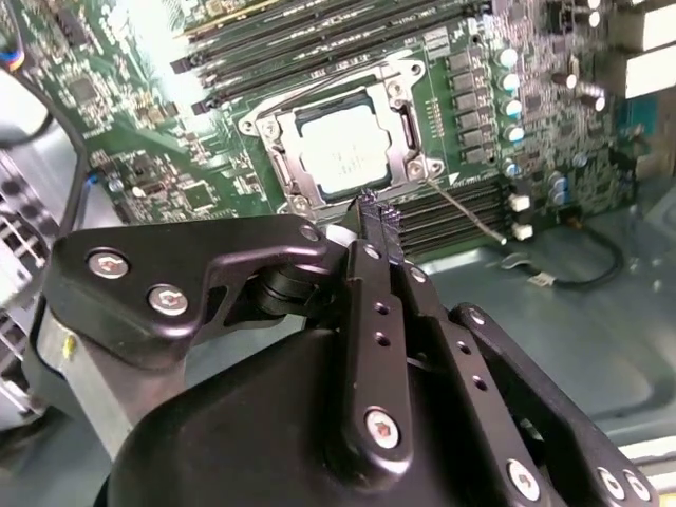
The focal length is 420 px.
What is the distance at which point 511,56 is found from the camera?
20.6cm

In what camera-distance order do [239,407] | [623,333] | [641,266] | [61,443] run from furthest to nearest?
[61,443] → [641,266] → [623,333] → [239,407]

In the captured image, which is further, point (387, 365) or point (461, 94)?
point (461, 94)

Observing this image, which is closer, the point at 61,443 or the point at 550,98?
the point at 550,98

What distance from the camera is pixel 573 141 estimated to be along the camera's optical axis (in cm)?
23.7

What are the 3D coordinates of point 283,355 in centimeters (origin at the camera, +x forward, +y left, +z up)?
(7.7, 1.0, -1.9)

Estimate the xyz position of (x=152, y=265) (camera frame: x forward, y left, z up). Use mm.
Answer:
(75, 33, -3)

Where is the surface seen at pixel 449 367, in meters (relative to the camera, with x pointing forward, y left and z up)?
(0.085, -0.023, -0.023)

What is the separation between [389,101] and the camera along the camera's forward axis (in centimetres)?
22.1

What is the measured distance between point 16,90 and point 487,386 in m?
0.278

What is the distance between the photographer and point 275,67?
21.1 cm

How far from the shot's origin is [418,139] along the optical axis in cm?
22.9

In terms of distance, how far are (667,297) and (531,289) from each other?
6.0cm

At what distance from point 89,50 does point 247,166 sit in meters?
0.096

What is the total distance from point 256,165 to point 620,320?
20.4 centimetres

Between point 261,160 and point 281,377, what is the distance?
18.6cm

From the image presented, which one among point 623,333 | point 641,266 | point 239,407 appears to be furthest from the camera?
point 641,266

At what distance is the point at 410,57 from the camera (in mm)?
212

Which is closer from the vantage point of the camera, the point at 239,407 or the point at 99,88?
the point at 239,407

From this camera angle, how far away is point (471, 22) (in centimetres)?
20.4

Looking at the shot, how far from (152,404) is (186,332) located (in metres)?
0.012

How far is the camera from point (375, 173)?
23.7 centimetres

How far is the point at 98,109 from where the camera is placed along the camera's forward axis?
223mm
